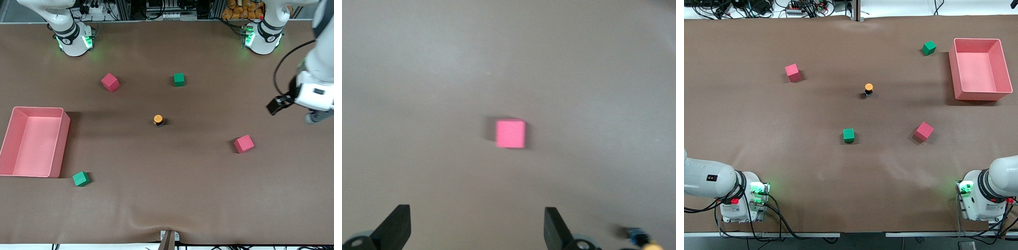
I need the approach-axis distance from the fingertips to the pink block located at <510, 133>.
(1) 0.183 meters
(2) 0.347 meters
2
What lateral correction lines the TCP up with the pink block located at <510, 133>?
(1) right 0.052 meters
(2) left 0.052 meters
1
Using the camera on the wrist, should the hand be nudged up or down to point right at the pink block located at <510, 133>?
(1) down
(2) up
2
